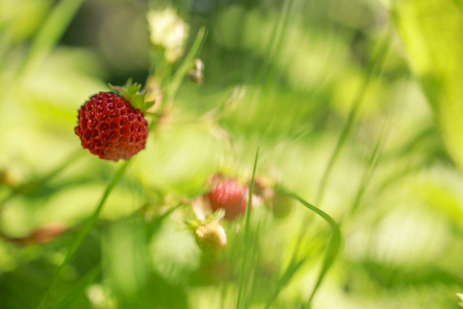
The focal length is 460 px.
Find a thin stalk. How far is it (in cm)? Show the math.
Location: (354, 111)
Edges: (317, 203), (390, 28)
Apparent span = sqrt((390 - 317)**2 + (203 - 28)**2) = 190 px
True span ~ 3.6 cm
Distance from the camera = focal length * true span / apparent span = 460 * 3.6 / 190 = 8.7 cm
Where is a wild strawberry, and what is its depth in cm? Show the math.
Location: (113, 123)
Edges: (93, 153), (139, 86)
Apparent span = sqrt((139 - 93)**2 + (153 - 86)**2) = 81 px
True span ~ 1.5 cm
Distance from the camera = focal length * true span / apparent span = 460 * 1.5 / 81 = 8.5 cm
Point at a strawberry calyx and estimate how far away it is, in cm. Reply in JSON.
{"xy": [133, 94], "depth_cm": 8.7}
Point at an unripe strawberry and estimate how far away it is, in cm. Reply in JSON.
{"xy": [228, 198], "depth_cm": 8.9}
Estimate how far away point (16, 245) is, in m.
0.102
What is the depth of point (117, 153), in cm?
8.1
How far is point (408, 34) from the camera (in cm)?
8.5
